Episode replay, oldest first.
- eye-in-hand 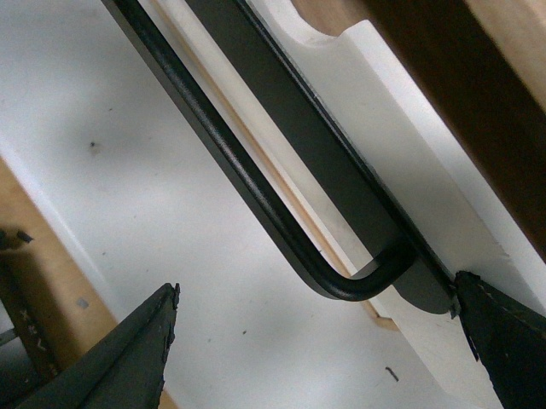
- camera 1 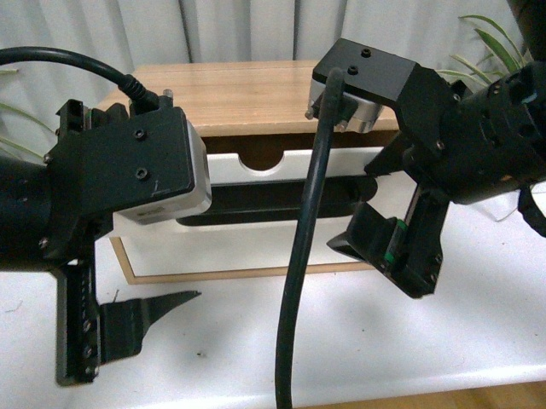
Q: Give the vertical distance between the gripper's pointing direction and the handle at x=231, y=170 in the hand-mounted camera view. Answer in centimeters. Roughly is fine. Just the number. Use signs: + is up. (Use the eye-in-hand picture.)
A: +3
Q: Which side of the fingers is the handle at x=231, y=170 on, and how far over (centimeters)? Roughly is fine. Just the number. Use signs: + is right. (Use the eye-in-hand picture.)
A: -2
